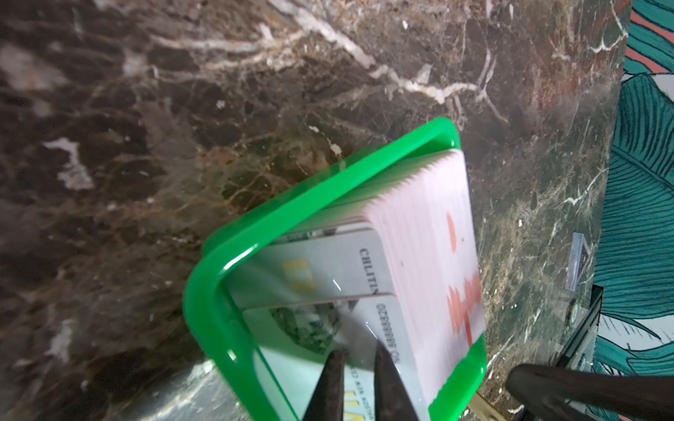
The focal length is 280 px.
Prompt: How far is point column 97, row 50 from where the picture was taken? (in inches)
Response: 2.9 inches

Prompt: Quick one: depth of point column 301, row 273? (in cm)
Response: 8.5 centimetres

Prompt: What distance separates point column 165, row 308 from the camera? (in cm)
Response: 9.3 centimetres

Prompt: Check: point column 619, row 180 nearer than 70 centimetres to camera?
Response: Yep

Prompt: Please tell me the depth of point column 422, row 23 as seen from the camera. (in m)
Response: 0.136 metres

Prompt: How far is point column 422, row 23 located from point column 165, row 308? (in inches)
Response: 6.1 inches

